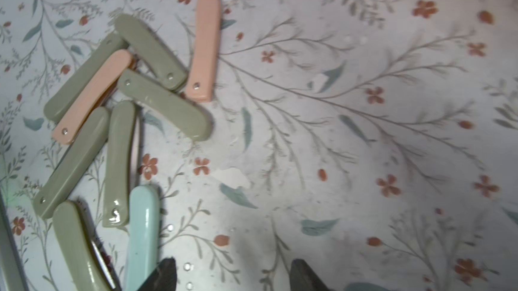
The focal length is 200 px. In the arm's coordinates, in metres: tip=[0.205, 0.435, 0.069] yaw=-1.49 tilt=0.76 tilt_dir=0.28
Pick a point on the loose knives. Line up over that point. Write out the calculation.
Loose knives: at (162, 103)
Spot straight below the gripper: (246, 255)
Gap right in the picture ~ -0.069 m
Gap up in the picture ~ 0.111 m
Picture right, in the arm's axes = (cos(yaw), sin(yaw)) = (cos(-1.49), sin(-1.49)) = (0.081, -0.997)
Picture up, in the arm's axes = (-sin(yaw), cos(yaw)) = (0.997, 0.081)
Move = gap right * picture right + gap up * picture up = -0.069 * (0.081, -0.997) + 0.111 * (0.997, 0.081) = (0.105, 0.078) m
Target = tip + move = (0.205, 0.435) + (0.105, 0.078) = (0.310, 0.513) m
Length of the move = sqrt(0.105**2 + 0.078**2) = 0.131 m
Lined up before the move (within 0.02 m)? 0.131 >= 0.02, so no
